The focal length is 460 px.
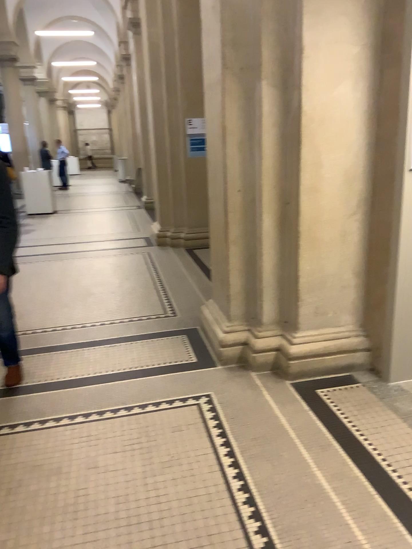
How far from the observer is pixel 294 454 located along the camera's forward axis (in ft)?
7.34

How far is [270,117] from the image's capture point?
2705mm

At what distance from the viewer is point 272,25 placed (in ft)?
8.46

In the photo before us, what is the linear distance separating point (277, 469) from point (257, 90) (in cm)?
208

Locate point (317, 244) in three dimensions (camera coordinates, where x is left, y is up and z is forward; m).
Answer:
(-0.68, 0.18, 2.82)

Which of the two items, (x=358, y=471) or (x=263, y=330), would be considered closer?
(x=358, y=471)

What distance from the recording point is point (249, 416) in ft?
8.41

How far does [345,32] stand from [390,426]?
2.14 meters

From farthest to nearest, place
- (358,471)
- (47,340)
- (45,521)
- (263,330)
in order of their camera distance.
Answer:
(47,340)
(263,330)
(358,471)
(45,521)

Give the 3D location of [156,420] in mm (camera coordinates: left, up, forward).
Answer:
(281, -827, 2564)

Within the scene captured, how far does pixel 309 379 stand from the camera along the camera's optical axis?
2914 mm

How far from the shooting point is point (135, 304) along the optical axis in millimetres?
4375

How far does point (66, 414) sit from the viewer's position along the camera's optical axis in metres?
2.66

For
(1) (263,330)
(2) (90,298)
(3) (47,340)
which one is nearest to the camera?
(1) (263,330)

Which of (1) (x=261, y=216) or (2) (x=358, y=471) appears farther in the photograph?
(1) (x=261, y=216)

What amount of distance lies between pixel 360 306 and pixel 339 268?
0.32 m

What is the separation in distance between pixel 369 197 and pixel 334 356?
3.37 feet

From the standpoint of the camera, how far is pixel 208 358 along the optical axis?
329 centimetres

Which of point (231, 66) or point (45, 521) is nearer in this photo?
point (45, 521)

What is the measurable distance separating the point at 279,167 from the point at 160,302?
2.09 meters

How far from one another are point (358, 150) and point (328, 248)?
2.00 feet

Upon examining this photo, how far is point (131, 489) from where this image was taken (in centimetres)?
206

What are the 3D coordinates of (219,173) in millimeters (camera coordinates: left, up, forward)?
(-77, 637, 2938)
